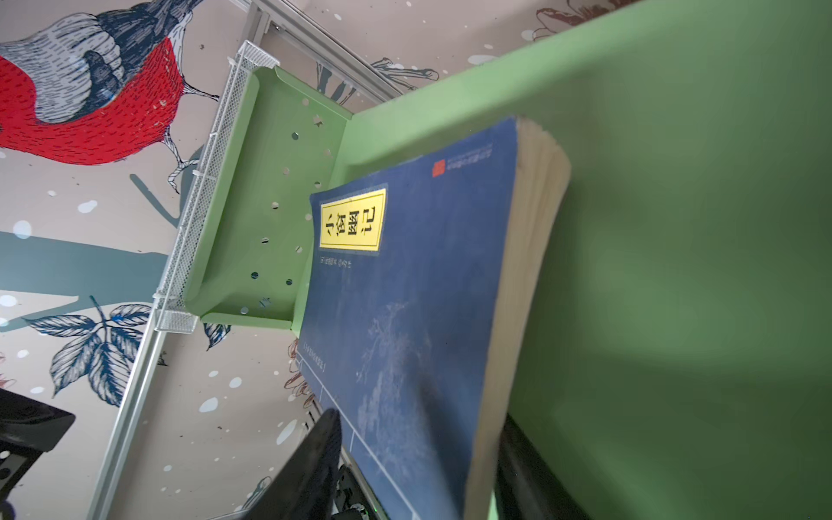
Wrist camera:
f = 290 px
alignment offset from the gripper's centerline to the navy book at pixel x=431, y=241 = 8 mm right; 40 mm up
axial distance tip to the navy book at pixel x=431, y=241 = 44 mm
